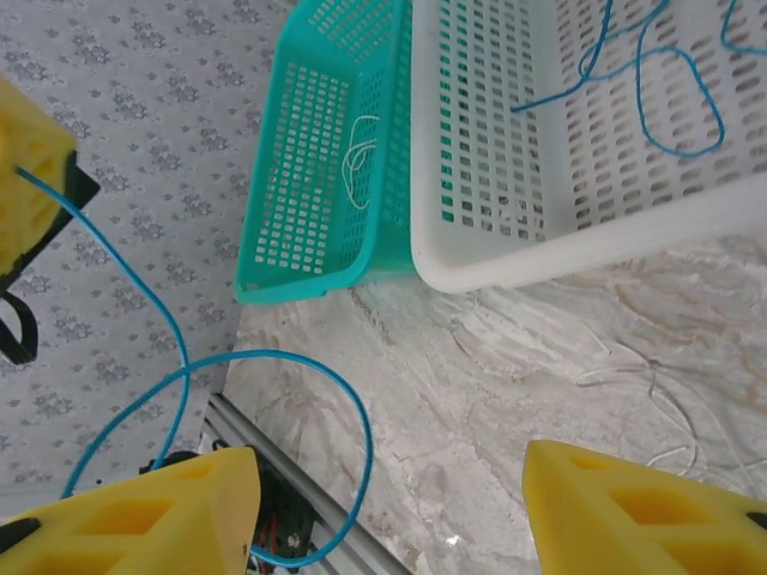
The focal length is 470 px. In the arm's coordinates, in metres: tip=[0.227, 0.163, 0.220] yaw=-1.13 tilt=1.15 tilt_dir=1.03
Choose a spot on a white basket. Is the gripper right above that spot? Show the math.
White basket: pixel (523, 200)
Going straight down, the gripper lands at: (750, 474)
Error right in the picture ≈ -0.066 m
Error up in the picture ≈ 0.168 m
Picture right, in the arm's axes = (cos(yaw), sin(yaw)) = (cos(-1.13), sin(-1.13)) = (0.427, -0.904)
Picture up, in the arm's axes = (-sin(yaw), cos(yaw)) = (0.904, 0.427)
Move = error right · picture right + error up · picture up = -0.066 · (0.427, -0.904) + 0.168 · (0.904, 0.427) = (0.124, 0.131) m
Goal = tip + move = (0.227, 0.163) + (0.124, 0.131) = (0.351, 0.294) m
Length of the move = √(0.124² + 0.131²) = 0.180 m
Lined up (within 0.02 m)? 0.180 ≥ 0.02, so no
